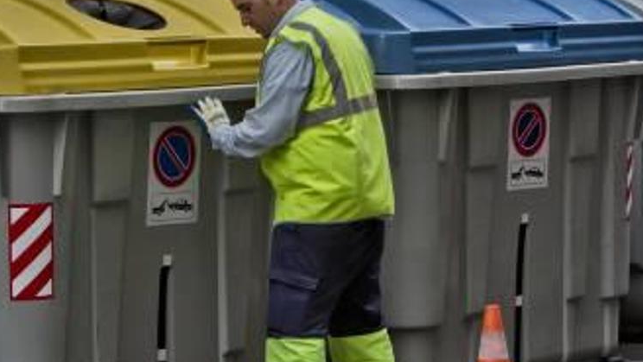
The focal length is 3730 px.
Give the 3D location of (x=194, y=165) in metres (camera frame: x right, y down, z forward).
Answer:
(-0.43, -0.05, 12.45)

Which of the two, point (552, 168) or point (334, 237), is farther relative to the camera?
point (552, 168)

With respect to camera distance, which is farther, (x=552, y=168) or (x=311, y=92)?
(x=552, y=168)

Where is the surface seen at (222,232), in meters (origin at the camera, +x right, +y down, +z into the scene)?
(-0.34, 0.18, 12.75)

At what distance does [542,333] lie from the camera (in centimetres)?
1507

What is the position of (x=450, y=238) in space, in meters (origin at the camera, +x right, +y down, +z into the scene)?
(0.49, 0.22, 14.10)

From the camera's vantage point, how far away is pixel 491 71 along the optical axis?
14.0m

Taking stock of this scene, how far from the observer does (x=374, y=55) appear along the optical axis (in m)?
13.5

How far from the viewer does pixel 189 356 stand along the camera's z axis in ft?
41.5

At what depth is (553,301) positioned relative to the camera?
15129 mm

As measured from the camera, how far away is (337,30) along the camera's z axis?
39.0ft

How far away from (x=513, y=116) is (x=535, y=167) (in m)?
0.37

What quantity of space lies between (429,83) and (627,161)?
94.3 inches

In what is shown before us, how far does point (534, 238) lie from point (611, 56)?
0.85 metres

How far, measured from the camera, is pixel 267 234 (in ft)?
43.1

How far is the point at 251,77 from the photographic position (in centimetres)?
1276

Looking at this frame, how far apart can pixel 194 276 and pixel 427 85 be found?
132 centimetres

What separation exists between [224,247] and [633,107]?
324 centimetres

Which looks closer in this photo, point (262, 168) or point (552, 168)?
point (262, 168)

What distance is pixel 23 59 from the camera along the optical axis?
11394 millimetres

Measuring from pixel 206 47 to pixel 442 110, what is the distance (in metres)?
1.51
